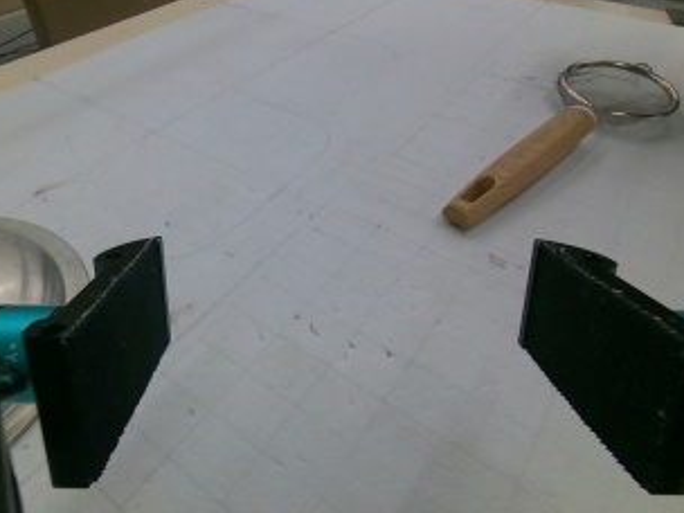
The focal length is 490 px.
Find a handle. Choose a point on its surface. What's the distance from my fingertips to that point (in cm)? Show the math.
Where the fingertips would meet: at (338, 275), depth ≈ 11.4 cm
Handle: at (550, 142), depth ≈ 25.9 cm
Forward = object depth − fingertip depth = 25.9 − 11.4 = 14.5 cm
Right of the fingertips ≈ 12.5 cm
Down from the fingertips ≈ -6.1 cm
Straight-line distance = √(forward² + right² + down²) = √(14.5² + 12.5² + (-6.1)²) = 20.1 cm
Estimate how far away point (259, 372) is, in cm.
18.1
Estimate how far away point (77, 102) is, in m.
0.34
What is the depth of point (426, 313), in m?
0.20
